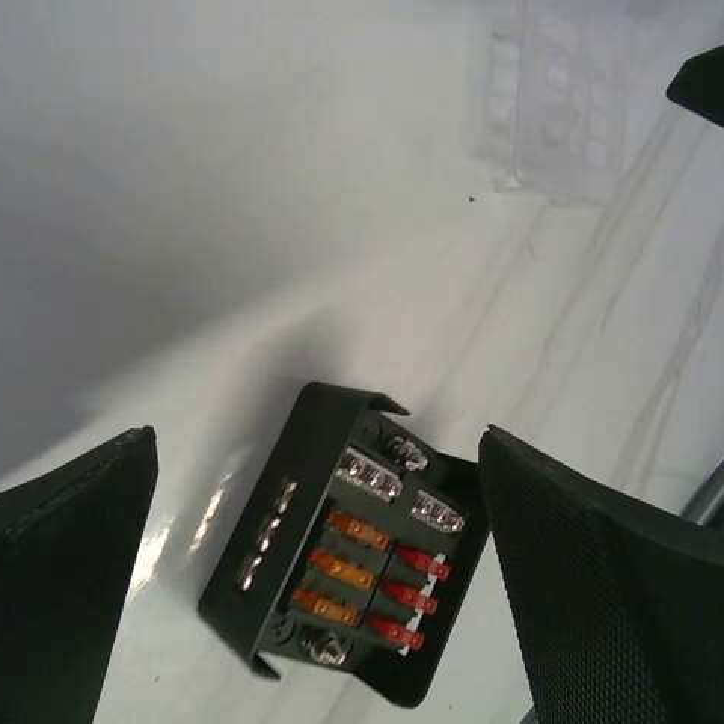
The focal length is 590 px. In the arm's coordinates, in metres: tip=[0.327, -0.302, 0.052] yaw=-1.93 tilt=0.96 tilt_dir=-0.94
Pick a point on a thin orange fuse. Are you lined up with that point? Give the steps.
Thin orange fuse: at (335, 566)
Going straight down, the gripper lands at: (216, 411)
Offset right in the image ≈ 0.024 m
Offset up in the image ≈ -0.047 m
Image right, in the arm's axes = (cos(yaw), sin(yaw)) = (cos(-1.93), sin(-1.93)) = (-0.352, -0.936)
Image up, in the arm's axes = (-sin(yaw), cos(yaw)) = (0.936, -0.352)
Move = offset right · image right + offset up · image up = 0.024 · (-0.352, -0.936) + (-0.047) · (0.936, -0.352) = (-0.052, -0.006) m
New position = tip + move = (0.327, -0.302) + (-0.052, -0.006) = (0.275, -0.308) m
Length of the move = √((-0.052)² + (-0.006)²) = 0.052 m
Lined up (within 0.02 m)? 0.052 ≥ 0.02, so no
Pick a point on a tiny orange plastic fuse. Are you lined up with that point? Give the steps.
Tiny orange plastic fuse: at (319, 604)
Going straight down, the gripper lands at: (216, 411)
Offset right in the image ≈ 0.018 m
Offset up in the image ≈ -0.057 m
Image right, in the arm's axes = (cos(yaw), sin(yaw)) = (cos(-1.93), sin(-1.93)) = (-0.352, -0.936)
Image up, in the arm's axes = (-sin(yaw), cos(yaw)) = (0.936, -0.352)
Move = offset right · image right + offset up · image up = 0.018 · (-0.352, -0.936) + (-0.057) · (0.936, -0.352) = (-0.060, 0.003) m
New position = tip + move = (0.327, -0.302) + (-0.060, 0.003) = (0.267, -0.299) m
Length of the move = √((-0.060)² + 0.003²) = 0.060 m
Lined up (within 0.02 m)? 0.060 ≥ 0.02, so no
